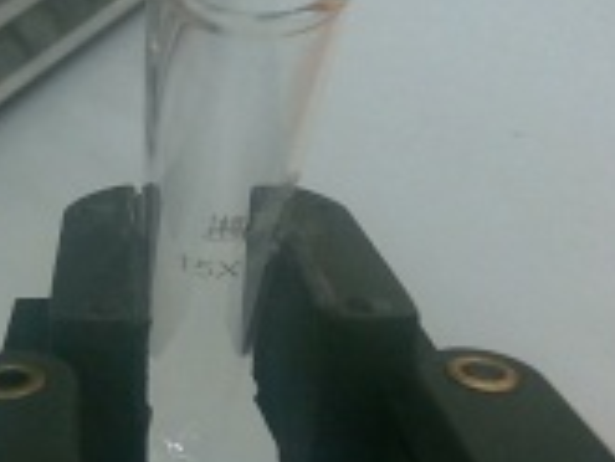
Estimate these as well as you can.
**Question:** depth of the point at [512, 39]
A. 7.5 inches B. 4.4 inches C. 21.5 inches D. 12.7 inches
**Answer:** D

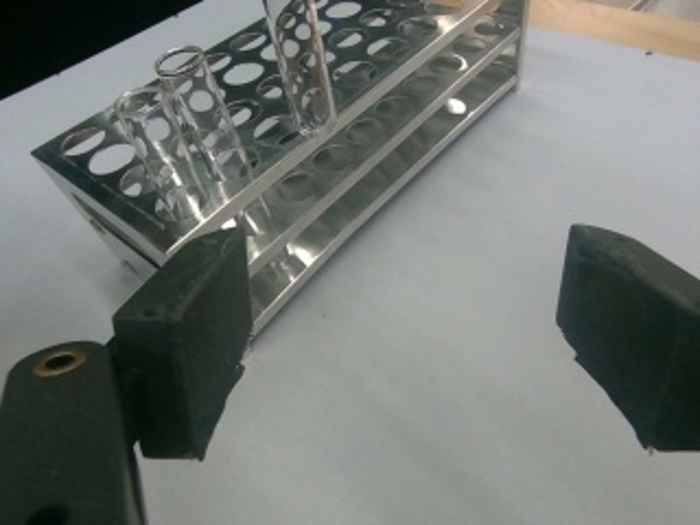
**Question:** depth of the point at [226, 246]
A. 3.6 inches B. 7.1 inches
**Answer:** A

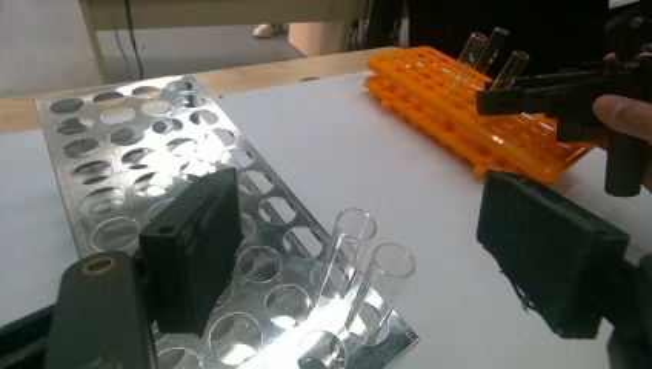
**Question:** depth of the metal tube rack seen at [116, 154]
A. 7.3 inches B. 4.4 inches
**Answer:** A

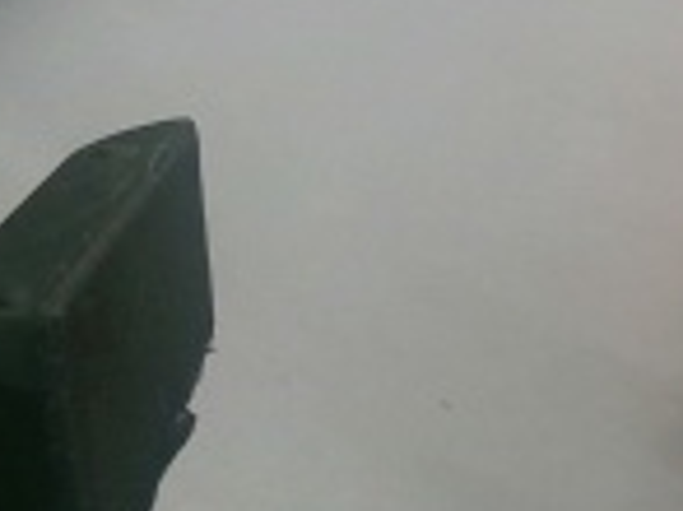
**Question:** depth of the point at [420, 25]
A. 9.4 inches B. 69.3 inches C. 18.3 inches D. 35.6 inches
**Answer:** A

